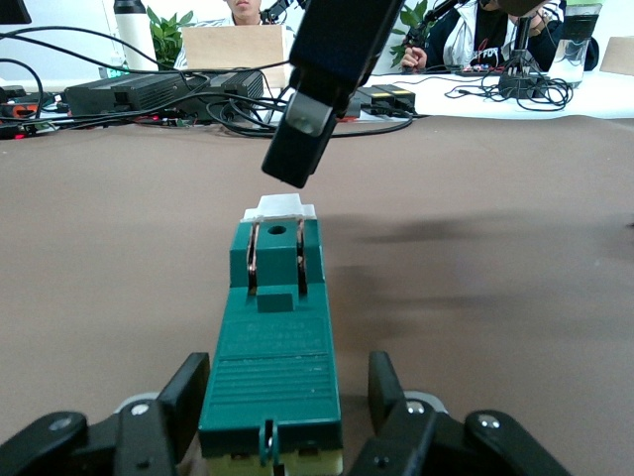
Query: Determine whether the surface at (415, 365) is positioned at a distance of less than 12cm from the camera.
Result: No
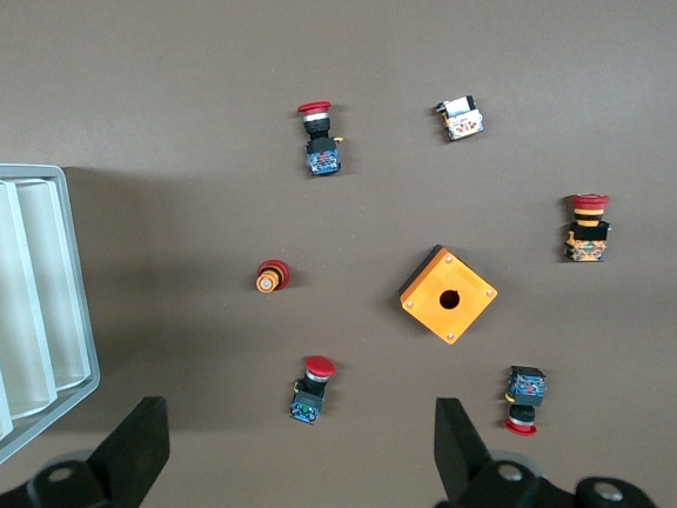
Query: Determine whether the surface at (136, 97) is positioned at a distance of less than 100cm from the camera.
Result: Yes
